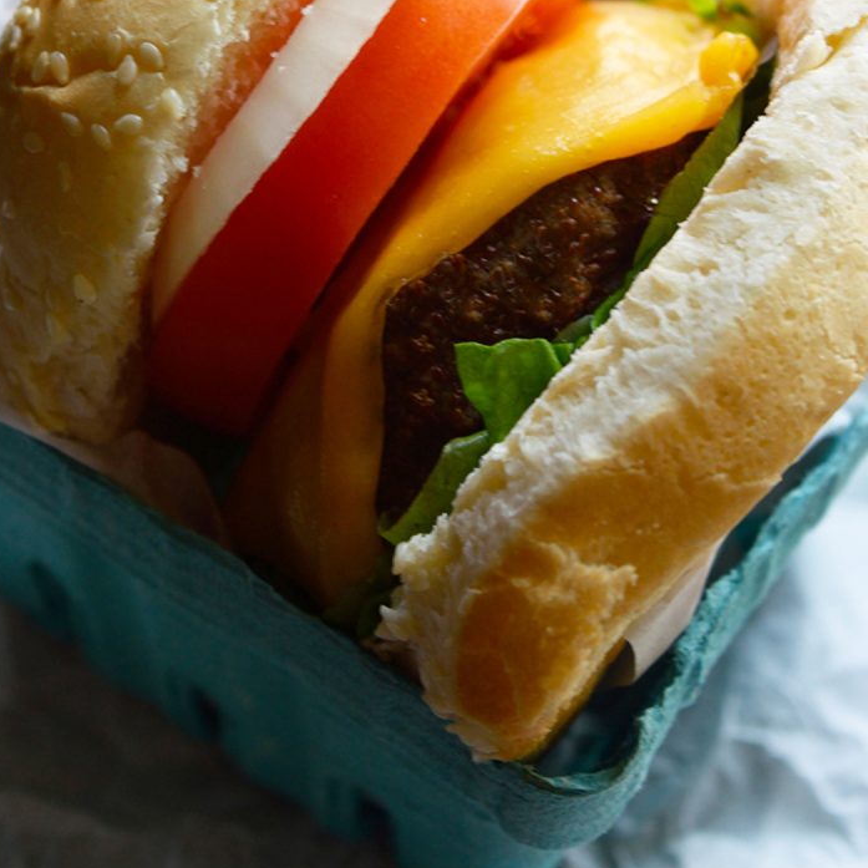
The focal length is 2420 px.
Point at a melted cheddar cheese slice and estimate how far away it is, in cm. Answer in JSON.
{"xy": [441, 216], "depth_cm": 29.2}
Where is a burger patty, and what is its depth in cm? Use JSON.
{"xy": [508, 299], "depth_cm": 29.1}
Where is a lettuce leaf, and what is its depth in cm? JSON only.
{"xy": [541, 358], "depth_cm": 27.9}
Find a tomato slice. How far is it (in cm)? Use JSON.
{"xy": [365, 138], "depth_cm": 29.0}
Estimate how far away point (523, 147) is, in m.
0.292
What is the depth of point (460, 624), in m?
0.269
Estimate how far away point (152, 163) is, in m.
0.287
